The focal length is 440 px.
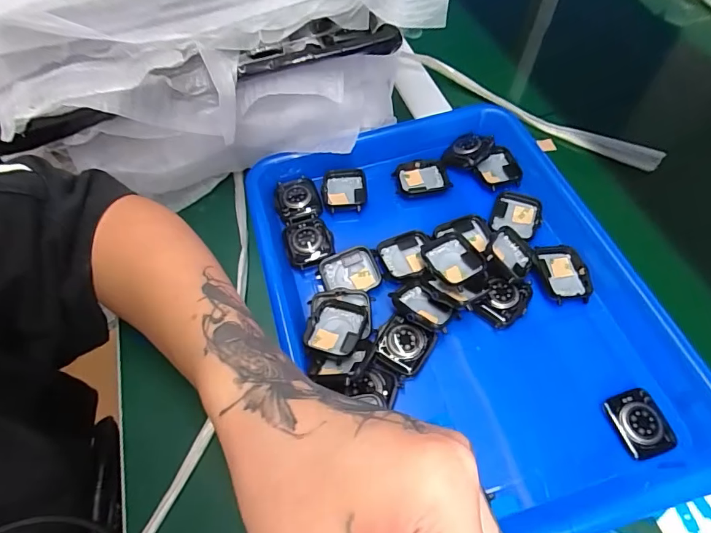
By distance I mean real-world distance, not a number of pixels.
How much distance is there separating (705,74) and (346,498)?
1.993m

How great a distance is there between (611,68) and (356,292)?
101.7 cm

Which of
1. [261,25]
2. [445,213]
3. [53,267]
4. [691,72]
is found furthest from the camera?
[691,72]

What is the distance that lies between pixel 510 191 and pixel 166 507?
0.342m

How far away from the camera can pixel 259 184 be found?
1.268 ft

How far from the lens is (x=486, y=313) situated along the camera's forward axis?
1.039 feet

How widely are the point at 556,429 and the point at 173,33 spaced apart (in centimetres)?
36.2

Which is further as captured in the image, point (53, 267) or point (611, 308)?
point (611, 308)

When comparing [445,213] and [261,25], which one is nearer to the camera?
[261,25]

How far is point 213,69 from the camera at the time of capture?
1.017 feet

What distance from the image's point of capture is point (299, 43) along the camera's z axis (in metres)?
0.323

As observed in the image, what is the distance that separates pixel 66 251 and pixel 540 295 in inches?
12.51

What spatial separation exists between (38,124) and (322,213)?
21.3 centimetres

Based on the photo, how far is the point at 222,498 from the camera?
0.941 feet

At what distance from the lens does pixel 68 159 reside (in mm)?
334

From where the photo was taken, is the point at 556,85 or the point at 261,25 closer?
the point at 261,25

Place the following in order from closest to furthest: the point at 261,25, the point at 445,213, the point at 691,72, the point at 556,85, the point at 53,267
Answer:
the point at 53,267, the point at 261,25, the point at 445,213, the point at 556,85, the point at 691,72

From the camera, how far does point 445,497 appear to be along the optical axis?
0.129 meters

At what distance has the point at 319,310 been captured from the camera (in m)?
0.318

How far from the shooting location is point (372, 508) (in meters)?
0.133

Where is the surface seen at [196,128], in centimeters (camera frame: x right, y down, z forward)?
(-11.9, -10.3, 33.0)

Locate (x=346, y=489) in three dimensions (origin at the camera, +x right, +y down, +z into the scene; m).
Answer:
(-0.003, 0.070, 0.137)

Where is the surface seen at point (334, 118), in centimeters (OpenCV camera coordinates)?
(-1.9, -12.9, 38.4)
